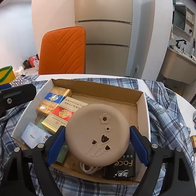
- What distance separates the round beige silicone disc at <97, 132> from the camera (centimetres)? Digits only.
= 10.1
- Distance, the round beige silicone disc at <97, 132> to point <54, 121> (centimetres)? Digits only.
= 8.7
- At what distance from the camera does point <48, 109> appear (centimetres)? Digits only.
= 17.5
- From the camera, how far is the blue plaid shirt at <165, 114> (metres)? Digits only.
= 0.165
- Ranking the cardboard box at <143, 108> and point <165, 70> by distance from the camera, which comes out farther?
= point <165, 70>
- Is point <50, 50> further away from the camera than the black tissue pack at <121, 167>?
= Yes.
